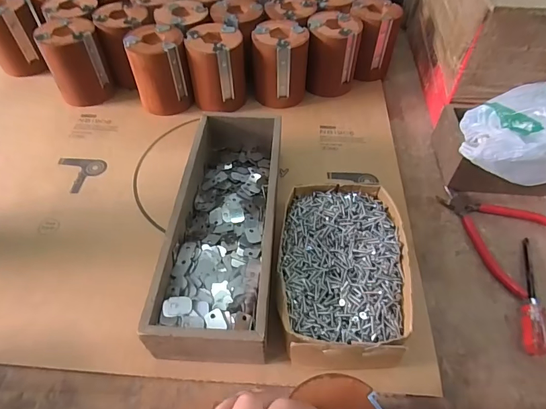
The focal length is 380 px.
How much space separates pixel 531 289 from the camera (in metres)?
0.392

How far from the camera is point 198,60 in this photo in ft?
1.642

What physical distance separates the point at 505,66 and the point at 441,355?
35.1 centimetres

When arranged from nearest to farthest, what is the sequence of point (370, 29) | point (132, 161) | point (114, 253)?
1. point (114, 253)
2. point (132, 161)
3. point (370, 29)

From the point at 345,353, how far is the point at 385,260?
0.098 metres

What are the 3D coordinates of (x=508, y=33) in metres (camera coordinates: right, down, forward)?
(0.269, -0.195, 0.431)

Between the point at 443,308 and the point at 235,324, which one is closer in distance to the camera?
the point at 235,324

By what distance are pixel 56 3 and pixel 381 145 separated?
0.529 m

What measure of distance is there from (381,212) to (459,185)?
182 mm

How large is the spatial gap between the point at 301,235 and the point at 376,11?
398mm

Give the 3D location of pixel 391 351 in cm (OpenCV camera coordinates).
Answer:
(9.4, 11.6, 29.7)

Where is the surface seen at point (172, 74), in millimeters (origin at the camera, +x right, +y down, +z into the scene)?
(-139, -180, 523)

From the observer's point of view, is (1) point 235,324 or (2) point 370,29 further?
(2) point 370,29

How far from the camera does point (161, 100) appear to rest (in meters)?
0.538

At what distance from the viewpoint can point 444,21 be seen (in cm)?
53.8

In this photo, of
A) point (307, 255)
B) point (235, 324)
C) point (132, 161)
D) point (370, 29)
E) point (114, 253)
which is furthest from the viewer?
point (370, 29)

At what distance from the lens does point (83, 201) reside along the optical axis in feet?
1.505

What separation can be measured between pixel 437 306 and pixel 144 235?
325mm

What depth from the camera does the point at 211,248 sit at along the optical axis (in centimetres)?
37.5

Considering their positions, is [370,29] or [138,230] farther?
[370,29]

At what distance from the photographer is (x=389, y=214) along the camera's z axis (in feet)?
1.295

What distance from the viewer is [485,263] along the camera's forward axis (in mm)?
417

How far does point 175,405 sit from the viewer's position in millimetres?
328
